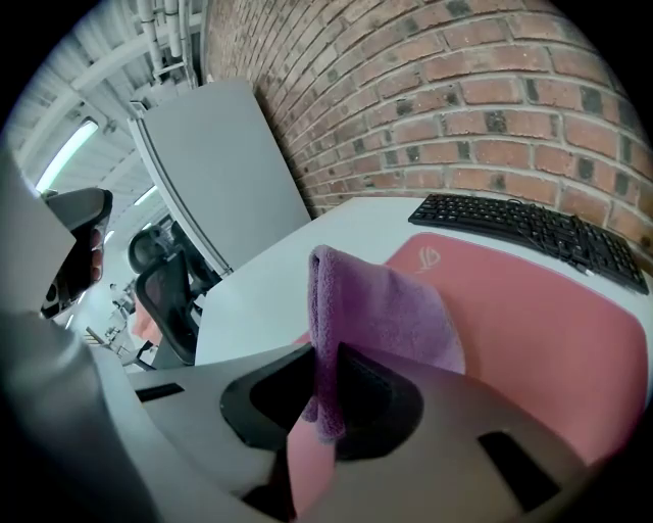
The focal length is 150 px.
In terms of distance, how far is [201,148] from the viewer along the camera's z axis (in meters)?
0.424

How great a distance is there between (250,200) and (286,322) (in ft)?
2.071

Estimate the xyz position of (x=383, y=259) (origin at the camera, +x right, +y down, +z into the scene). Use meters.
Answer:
(0.084, -0.010, 0.222)

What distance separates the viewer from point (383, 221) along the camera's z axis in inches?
12.60

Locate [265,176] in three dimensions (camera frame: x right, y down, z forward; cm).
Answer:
(-28.1, -41.6, 62.0)

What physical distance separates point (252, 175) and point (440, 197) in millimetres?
704

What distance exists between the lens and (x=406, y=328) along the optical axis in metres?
0.125

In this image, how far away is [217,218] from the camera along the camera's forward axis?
22.11 inches

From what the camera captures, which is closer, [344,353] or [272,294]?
[344,353]

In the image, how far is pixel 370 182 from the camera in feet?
1.494

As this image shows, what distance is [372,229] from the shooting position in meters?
0.308

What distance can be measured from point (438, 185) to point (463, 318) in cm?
33.8

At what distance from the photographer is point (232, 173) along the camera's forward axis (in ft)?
1.752

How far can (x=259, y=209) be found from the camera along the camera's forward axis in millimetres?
657

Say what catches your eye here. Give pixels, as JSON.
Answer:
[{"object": "keyboard", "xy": [520, 234]}, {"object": "cloth", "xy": [379, 317]}]

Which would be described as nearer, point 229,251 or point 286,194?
point 229,251

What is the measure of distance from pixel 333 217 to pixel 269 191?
403 millimetres

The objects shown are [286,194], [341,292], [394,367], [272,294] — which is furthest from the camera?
[286,194]
